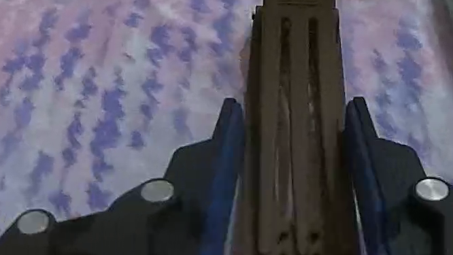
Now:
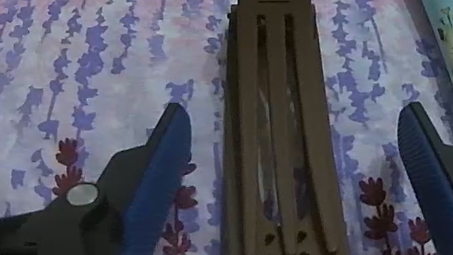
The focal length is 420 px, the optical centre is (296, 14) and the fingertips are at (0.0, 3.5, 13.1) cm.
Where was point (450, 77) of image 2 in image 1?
out of view
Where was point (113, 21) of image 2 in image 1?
[133, 86]
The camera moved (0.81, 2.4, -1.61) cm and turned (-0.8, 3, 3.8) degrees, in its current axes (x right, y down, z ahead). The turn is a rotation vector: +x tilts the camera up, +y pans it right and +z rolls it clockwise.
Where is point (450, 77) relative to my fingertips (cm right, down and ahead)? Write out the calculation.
In image 1: out of view, so can't triangulate
Estimated depth ~ 13.8 cm
Right of the camera ~ 5.4 cm
Down from the camera ~ 2.2 cm
From the fingertips = (right, down, depth) - fingertips = (5.4, 2.2, 13.8) - (0.0, 3.5, 13.1) = (5.4, -1.3, 0.7) cm
Would closing now pinch that exact spot? no
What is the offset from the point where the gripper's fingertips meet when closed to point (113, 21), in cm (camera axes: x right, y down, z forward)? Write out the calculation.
In image 1: (133, 86)
Lens distortion: too large to triangulate
Estimated depth ~ 14.8 cm
Right of the camera ~ -6.9 cm
Down from the camera ~ 0.3 cm
From the fingertips = (right, down, depth) - fingertips = (-6.9, 0.3, 14.8) - (0.0, 3.5, 13.1) = (-6.9, -3.2, 1.7) cm
Would closing now pinch that exact spot? no
